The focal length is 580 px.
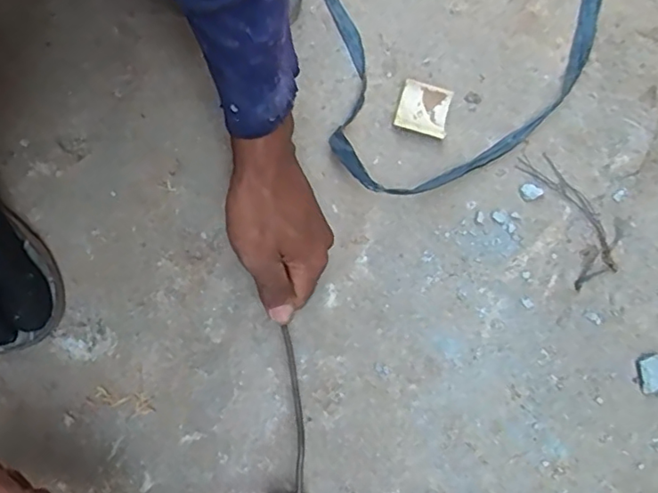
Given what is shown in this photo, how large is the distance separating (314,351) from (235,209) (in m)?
0.15

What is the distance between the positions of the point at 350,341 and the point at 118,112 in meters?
0.29

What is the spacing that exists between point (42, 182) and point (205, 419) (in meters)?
0.25

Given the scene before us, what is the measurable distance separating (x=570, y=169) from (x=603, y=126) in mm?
51

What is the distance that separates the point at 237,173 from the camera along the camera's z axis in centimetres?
39.2

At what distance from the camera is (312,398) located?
1.532 feet

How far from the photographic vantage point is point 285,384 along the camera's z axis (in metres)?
0.47

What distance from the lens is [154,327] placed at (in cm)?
46.9

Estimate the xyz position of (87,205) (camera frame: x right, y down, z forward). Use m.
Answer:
(-0.211, -0.036, 0.491)

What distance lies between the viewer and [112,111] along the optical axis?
1.694ft

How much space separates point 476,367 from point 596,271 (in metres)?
0.13

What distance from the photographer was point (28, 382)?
1.480 ft

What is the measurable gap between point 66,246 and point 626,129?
0.50 meters

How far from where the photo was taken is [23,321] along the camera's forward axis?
43.8 centimetres

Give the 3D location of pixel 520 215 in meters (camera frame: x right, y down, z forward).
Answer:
(0.166, -0.027, 0.519)

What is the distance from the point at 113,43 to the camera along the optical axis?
1.735 feet

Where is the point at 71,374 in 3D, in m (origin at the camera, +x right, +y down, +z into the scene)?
(-0.209, 0.104, 0.454)

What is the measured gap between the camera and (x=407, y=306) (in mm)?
492

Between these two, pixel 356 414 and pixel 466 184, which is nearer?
pixel 356 414

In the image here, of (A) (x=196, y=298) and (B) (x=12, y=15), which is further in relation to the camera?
(B) (x=12, y=15)
